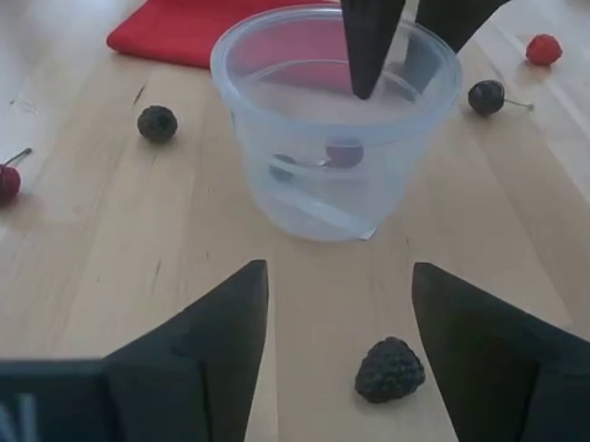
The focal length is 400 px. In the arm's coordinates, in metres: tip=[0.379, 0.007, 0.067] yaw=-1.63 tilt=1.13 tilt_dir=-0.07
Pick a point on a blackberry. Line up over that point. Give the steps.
Blackberry: pixel (390, 376)
Going straight down, the gripper lands at: (329, 398)
Offset right in the image ≈ 0.024 m
Offset up in the image ≈ 0.004 m
Image right, in the arm's axes = (cos(yaw), sin(yaw)) = (cos(-1.63), sin(-1.63)) = (-0.059, -0.998)
Image up, in the arm's axes = (-sin(yaw), cos(yaw)) = (0.998, -0.059)
Move = offset right × image right + offset up × image up = 0.024 × (-0.059, -0.998) + 0.004 × (0.998, -0.059) = (0.003, -0.024) m
Target = tip + move = (0.379, 0.007) + (0.003, -0.024) = (0.382, -0.017) m
Length of the move = √(0.003² + (-0.024)²) = 0.024 m
Lined up before moving (within 0.02 m)? 0.024 ≥ 0.02, so no
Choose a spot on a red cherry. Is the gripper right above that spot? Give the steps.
Red cherry: pixel (543, 50)
Going straight down, the gripper lands at: (329, 398)
Offset right in the image ≈ 0.194 m
Offset up in the image ≈ 0.281 m
Image right, in the arm's axes = (cos(yaw), sin(yaw)) = (cos(-1.63), sin(-1.63)) = (-0.059, -0.998)
Image up, in the arm's axes = (-sin(yaw), cos(yaw)) = (0.998, -0.059)
Move = offset right × image right + offset up × image up = 0.194 × (-0.059, -0.998) + 0.281 × (0.998, -0.059) = (0.269, -0.210) m
Target = tip + move = (0.379, 0.007) + (0.269, -0.210) = (0.648, -0.203) m
Length of the move = √(0.269² + (-0.210)²) = 0.341 m
Lined up (within 0.02 m)? 0.341 ≥ 0.02, so no
